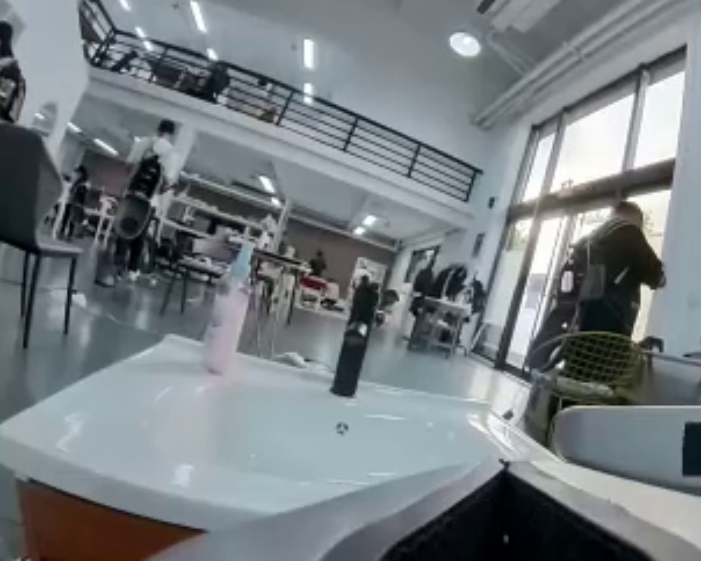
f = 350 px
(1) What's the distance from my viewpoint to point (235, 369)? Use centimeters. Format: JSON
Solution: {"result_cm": 56.6}
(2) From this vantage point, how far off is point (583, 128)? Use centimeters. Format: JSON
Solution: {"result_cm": 402.7}
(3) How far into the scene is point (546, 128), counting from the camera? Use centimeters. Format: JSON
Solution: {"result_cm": 506.4}
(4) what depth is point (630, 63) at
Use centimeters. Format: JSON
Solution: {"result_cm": 309.4}
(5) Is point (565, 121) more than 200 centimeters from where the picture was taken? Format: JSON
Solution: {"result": true}
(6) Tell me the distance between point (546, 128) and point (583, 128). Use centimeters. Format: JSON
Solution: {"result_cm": 111.4}
